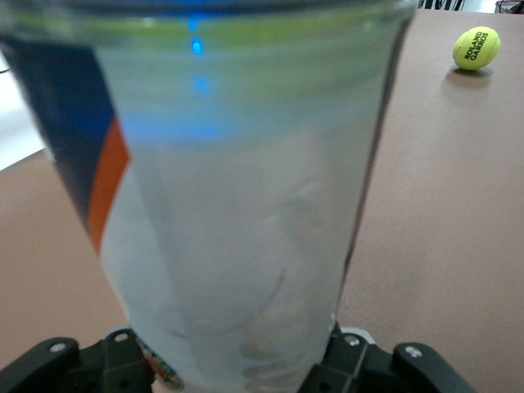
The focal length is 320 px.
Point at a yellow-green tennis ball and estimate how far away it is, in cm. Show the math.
Position in the image: (477, 47)
Endpoints: (467, 31), (485, 64)
Size in pixels = √((485 − 467)² + (64 − 31)²) = 38 px
Real size ≈ 6.6 cm
Depth = focal length × real size ÷ size in pixels = 320 × 6.6 ÷ 38 = 55.6 cm
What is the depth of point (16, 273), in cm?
26.6
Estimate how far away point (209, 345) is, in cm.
6.2
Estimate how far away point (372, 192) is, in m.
0.324
